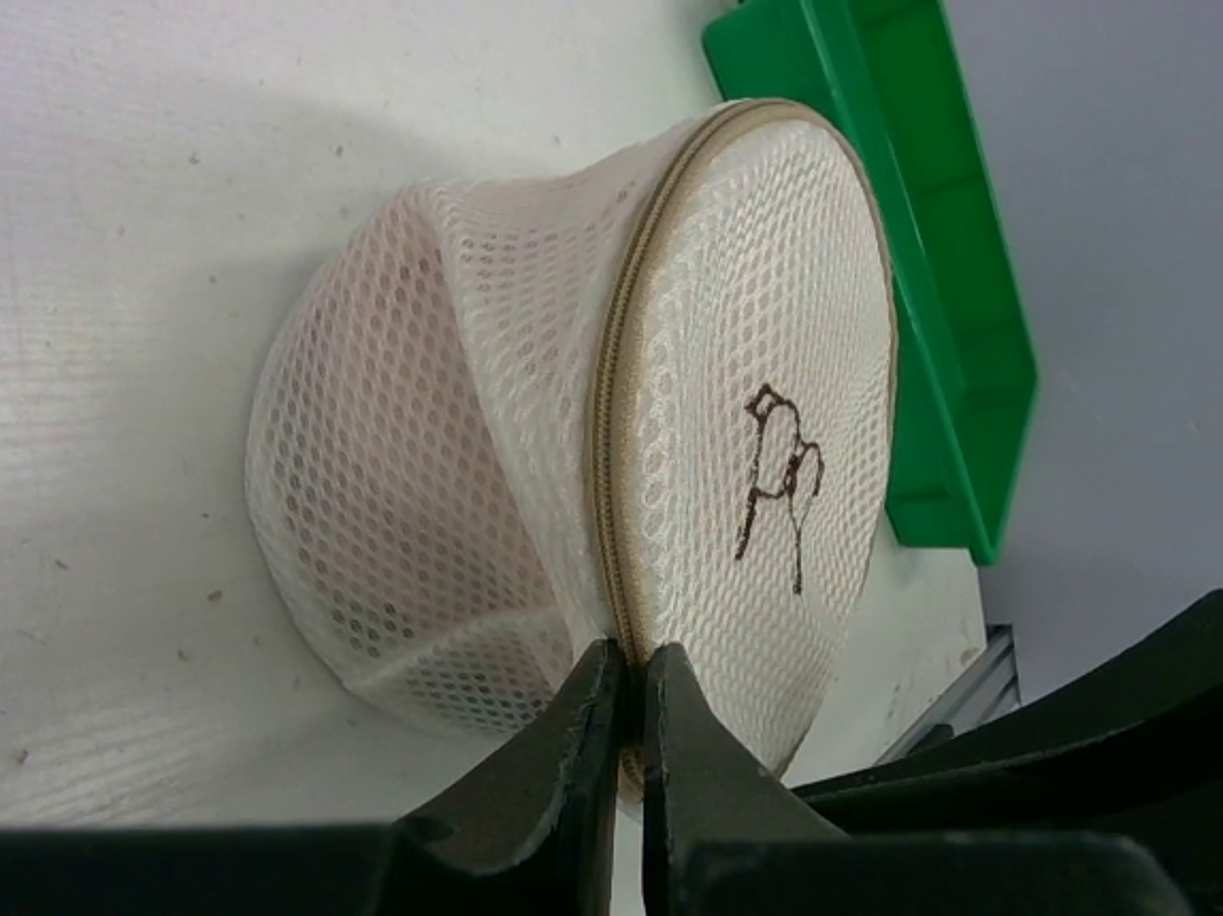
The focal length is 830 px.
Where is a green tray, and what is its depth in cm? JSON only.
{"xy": [868, 62], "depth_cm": 59.1}
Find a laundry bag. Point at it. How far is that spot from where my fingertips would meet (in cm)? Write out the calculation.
Where the fingertips would meet: pixel (649, 655), depth ≈ 14.8 cm
Laundry bag: pixel (565, 414), depth ≈ 13.8 cm
Ahead = object depth − fingertip depth = 13.8 − 14.8 = -1.0 cm
Right of the fingertips ≈ -1.3 cm
Down from the fingertips ≈ -4.2 cm
Total distance = √(ahead² + right² + down²) = √((-1.0)² + (-1.3)² + (-4.2)²) = 4.5 cm
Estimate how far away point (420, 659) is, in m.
0.196
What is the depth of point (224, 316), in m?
0.212
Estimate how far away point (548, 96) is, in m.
0.321
